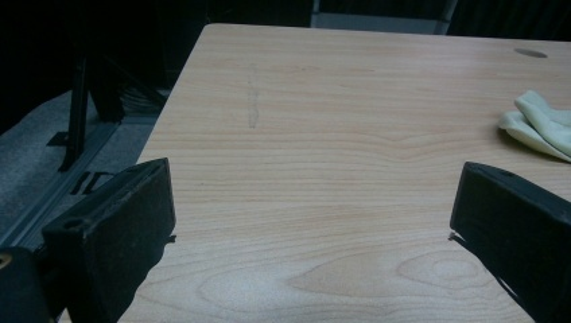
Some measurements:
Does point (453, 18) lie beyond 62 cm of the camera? Yes
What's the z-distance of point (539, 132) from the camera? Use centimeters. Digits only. 26
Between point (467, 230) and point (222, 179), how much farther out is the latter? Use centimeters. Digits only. 12
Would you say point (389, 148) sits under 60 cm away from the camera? Yes
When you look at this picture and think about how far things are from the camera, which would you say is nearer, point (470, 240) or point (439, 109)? point (470, 240)
